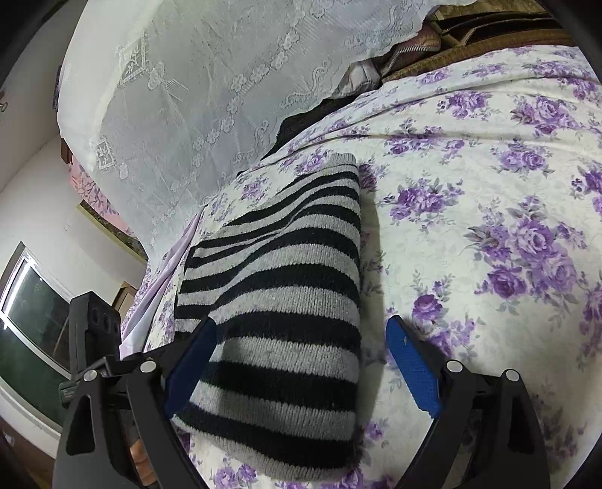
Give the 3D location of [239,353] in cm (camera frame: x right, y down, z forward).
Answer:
(-3.3, 4.9, 10.8)

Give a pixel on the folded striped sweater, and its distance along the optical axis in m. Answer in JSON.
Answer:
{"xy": [278, 323], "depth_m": 0.110}

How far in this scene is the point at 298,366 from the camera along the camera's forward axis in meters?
0.095

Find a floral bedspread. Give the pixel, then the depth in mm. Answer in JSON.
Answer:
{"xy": [489, 226], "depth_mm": 102}

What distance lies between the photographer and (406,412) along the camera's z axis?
0.078 m

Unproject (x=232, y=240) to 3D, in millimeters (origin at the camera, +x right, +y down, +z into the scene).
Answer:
(-72, -17, 230)

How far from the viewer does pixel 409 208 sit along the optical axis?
15.6cm

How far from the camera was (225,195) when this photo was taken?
1.719ft

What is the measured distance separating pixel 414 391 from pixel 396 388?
0.060ft

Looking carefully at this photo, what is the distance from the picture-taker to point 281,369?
0.096 meters

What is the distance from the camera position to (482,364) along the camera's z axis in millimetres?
66

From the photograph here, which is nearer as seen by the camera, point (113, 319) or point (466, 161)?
point (466, 161)

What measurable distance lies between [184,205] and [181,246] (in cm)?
19.6

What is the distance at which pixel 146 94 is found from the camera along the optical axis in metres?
0.442

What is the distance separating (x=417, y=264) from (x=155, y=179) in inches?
34.97

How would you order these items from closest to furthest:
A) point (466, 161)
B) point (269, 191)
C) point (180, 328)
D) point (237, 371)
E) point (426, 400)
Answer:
point (426, 400), point (237, 371), point (466, 161), point (180, 328), point (269, 191)

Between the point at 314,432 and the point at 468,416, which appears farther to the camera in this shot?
the point at 314,432

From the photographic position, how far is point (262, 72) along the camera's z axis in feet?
1.320

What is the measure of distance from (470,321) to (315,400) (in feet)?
0.254
